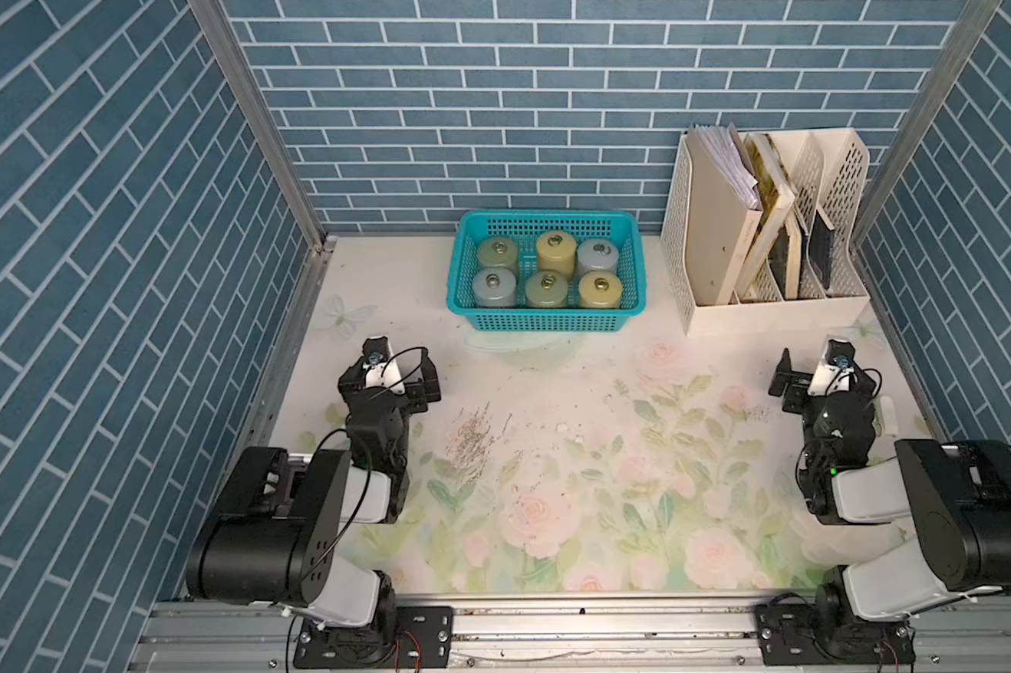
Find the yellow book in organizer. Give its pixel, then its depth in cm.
(768, 195), 94.3 cm
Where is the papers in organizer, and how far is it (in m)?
(722, 146), 0.963 m
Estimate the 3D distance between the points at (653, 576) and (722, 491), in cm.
17.0
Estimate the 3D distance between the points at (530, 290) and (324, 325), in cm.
40.8
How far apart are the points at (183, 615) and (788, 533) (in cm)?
87.2
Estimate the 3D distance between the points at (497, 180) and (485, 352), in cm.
35.8
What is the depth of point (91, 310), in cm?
67.2
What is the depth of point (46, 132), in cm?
61.1
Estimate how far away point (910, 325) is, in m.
1.098
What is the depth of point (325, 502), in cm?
47.6
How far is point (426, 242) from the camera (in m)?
1.270
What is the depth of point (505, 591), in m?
0.795
